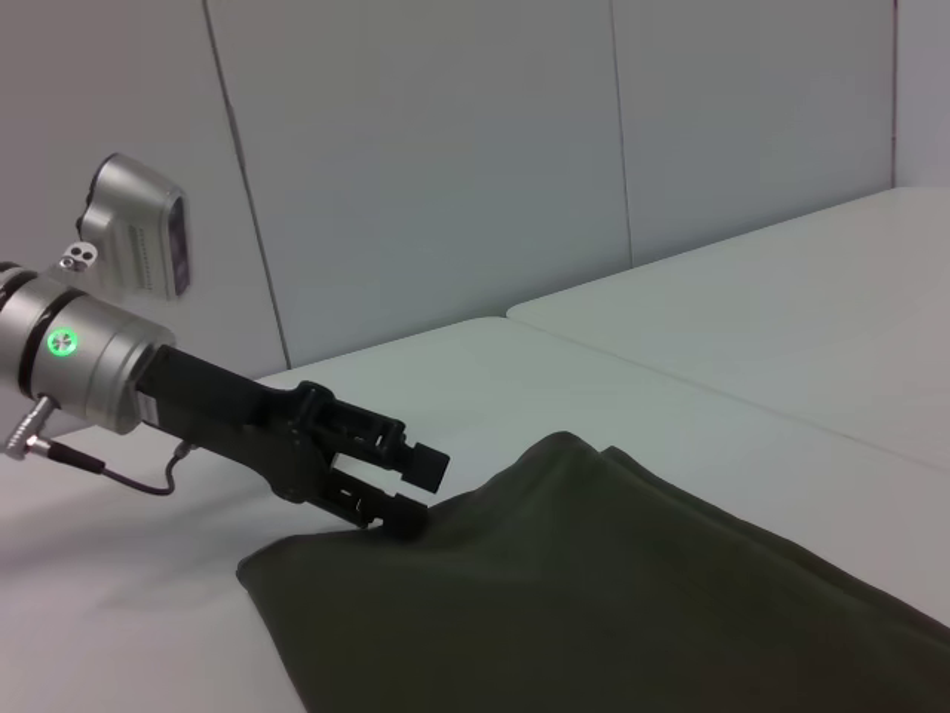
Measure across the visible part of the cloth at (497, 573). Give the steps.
Actual size: about 29.3 cm
Opposite edges: (239, 573), (846, 573)
Size in the image = 846 - 239 = 607 px
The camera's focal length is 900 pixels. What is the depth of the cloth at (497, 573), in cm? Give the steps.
Distance from the camera = focal length * actual size / size in the image = 900 * 29.3 / 607 = 43.4 cm
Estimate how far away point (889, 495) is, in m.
0.454
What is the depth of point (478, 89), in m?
0.828
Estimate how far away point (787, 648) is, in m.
0.348
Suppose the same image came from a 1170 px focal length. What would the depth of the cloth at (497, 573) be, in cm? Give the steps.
Distance from the camera = focal length * actual size / size in the image = 1170 * 29.3 / 607 = 56.5 cm
